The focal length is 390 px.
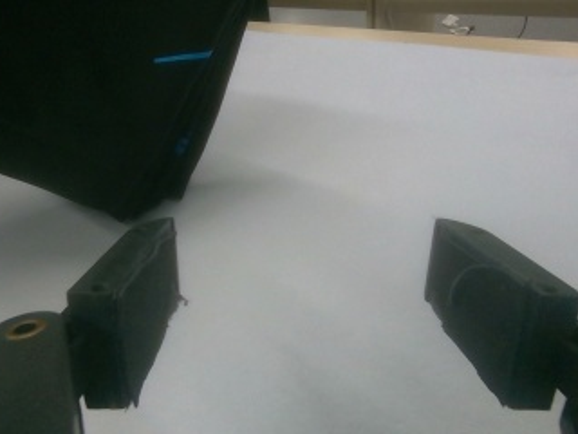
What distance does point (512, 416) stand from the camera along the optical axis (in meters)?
0.137

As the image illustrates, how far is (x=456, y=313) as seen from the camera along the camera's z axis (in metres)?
0.080

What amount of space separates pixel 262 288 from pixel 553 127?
223 mm

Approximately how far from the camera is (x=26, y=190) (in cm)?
29.9

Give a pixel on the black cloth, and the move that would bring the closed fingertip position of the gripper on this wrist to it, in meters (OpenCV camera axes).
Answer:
(56, 100), offset (-0.123, -0.067, 0.084)

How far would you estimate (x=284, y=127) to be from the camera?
320mm

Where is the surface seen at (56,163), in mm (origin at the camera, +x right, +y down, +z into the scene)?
(-130, -30, 212)

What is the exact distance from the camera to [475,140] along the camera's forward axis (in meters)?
0.270

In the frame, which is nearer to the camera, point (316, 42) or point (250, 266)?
point (250, 266)

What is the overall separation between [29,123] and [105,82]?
45mm

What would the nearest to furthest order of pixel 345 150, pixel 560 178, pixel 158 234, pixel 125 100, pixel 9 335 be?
1. pixel 9 335
2. pixel 158 234
3. pixel 125 100
4. pixel 560 178
5. pixel 345 150

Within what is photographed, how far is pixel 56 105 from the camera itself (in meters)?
0.197

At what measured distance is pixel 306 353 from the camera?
0.166m

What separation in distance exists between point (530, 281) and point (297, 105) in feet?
1.000

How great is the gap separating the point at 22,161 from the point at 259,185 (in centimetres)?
13.8

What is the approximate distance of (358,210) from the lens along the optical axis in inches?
9.08

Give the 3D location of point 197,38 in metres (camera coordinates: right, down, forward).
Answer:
(-0.047, -0.092, 0.200)

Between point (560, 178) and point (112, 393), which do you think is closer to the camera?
point (112, 393)
